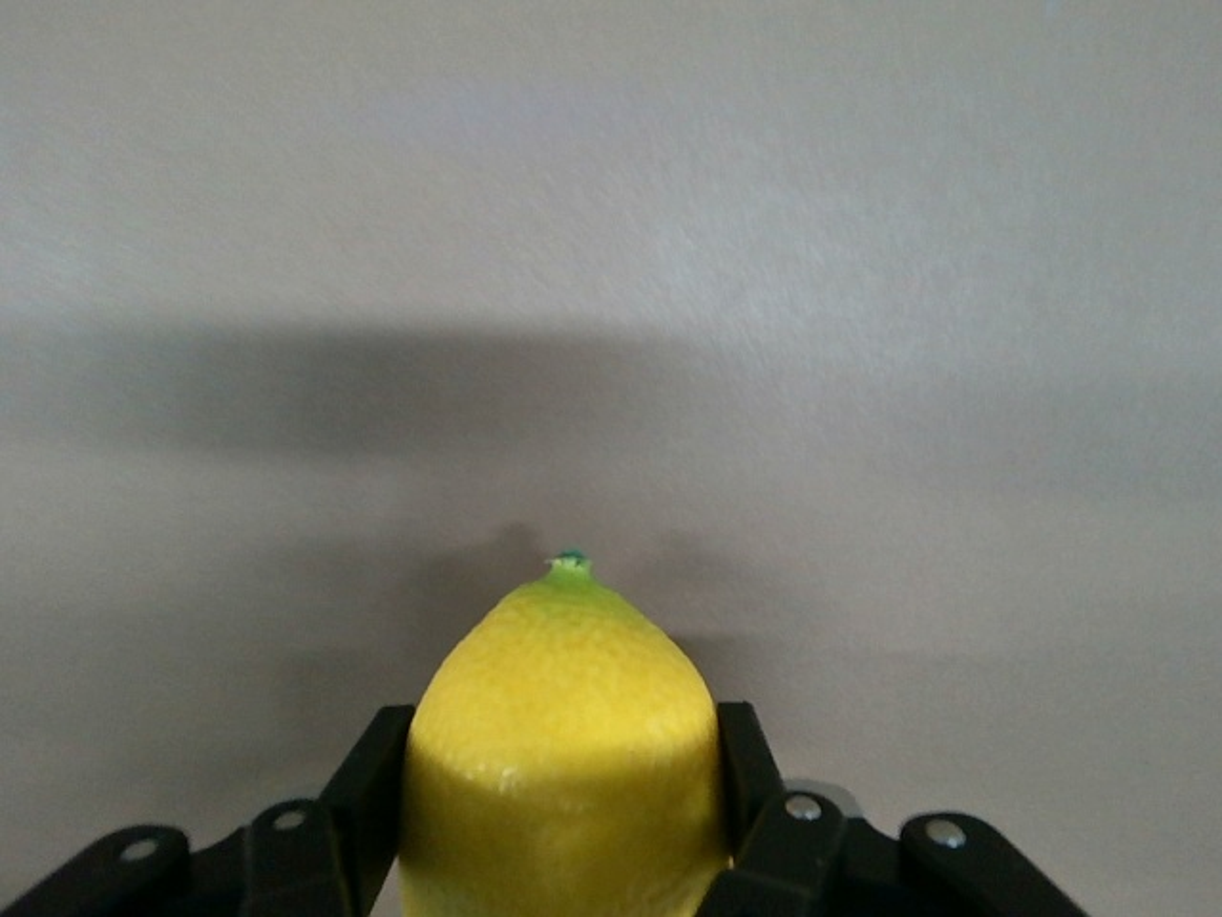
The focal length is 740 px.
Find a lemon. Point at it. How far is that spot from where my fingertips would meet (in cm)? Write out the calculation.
Where the fingertips would meet: at (567, 730), depth ≈ 16.4 cm
Lemon: at (562, 784), depth ≈ 11.4 cm
Ahead = object depth − fingertip depth = 11.4 − 16.4 = -5.0 cm
Right of the fingertips ≈ 0.3 cm
Down from the fingertips ≈ -1.0 cm
Distance = √(ahead² + right² + down²) = √((-5.0)² + 0.3² + (-1.0)²) = 5.1 cm
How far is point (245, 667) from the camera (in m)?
0.176
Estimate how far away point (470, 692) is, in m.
0.127
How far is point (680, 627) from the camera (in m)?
0.176
